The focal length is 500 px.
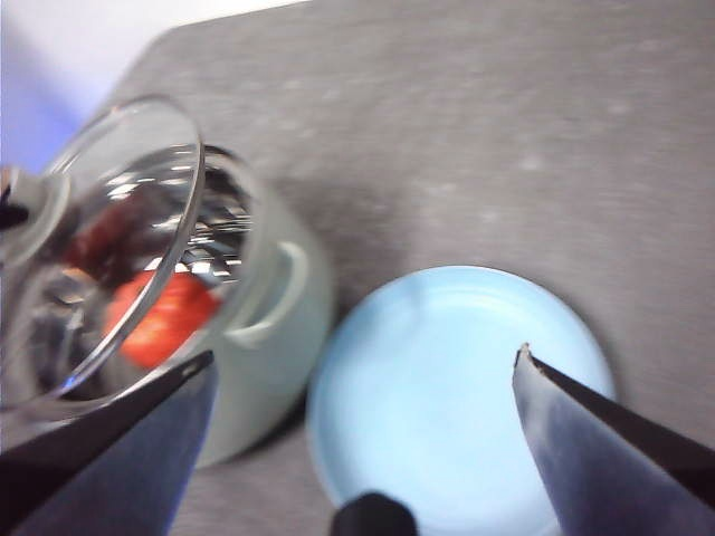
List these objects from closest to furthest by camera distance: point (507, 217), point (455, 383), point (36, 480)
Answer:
point (36, 480)
point (455, 383)
point (507, 217)

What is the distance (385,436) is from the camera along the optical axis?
35.8 cm

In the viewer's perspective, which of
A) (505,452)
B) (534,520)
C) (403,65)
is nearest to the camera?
(534,520)

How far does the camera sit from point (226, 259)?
460 mm

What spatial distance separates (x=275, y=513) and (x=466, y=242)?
0.256 m

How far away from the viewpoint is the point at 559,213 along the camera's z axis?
406 millimetres

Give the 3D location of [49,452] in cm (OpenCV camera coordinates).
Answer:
(-4.9, 2.9, 7.9)

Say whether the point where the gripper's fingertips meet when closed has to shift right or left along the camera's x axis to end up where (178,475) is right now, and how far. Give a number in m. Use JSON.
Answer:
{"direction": "left", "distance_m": 0.040}

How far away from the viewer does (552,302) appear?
341 millimetres

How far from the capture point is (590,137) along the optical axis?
43.6cm

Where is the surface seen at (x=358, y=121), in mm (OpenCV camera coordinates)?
(-10, -167, 577)

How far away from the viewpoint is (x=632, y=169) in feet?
1.317

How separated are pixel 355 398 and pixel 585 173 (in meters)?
0.261

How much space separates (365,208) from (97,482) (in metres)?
0.427

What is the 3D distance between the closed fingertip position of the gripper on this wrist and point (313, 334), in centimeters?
24.2

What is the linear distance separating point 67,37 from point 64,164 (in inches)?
31.12

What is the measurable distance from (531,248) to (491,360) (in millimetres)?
99

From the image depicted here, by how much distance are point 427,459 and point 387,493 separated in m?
0.034

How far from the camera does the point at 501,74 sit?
1.730 ft

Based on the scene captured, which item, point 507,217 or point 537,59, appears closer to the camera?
point 507,217

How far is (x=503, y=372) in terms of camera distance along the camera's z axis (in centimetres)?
35.1

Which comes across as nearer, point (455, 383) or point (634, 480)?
point (634, 480)

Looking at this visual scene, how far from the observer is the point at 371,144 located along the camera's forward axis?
1.788ft

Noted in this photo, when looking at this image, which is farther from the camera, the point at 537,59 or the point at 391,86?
the point at 391,86

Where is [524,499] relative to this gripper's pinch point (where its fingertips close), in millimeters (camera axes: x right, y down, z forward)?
(95, 114, 169)

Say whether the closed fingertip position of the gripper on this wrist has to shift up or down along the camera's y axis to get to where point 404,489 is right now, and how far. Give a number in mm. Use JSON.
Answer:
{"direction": "down", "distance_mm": 121}

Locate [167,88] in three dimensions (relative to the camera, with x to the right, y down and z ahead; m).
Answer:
(-0.324, -0.290, 0.823)
